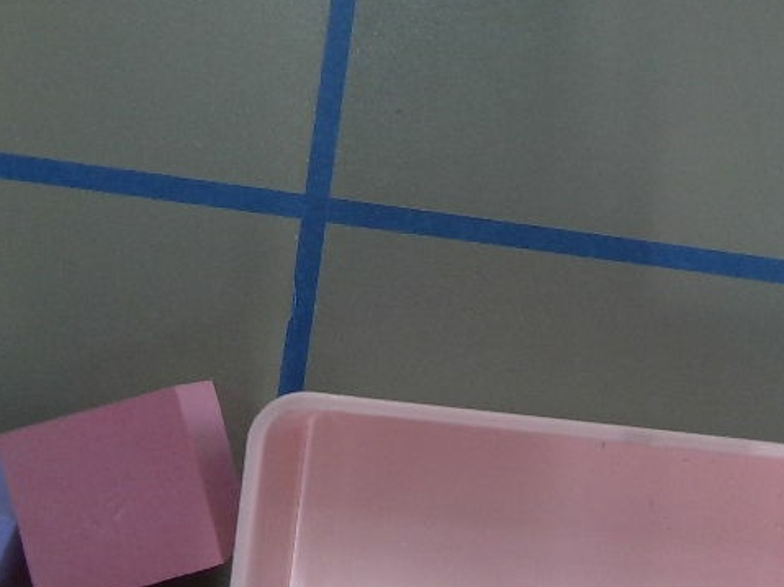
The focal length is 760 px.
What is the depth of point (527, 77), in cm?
31.0
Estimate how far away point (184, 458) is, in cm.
24.5
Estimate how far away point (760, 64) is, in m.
0.32
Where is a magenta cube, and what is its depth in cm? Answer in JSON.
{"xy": [123, 489], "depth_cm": 24.3}
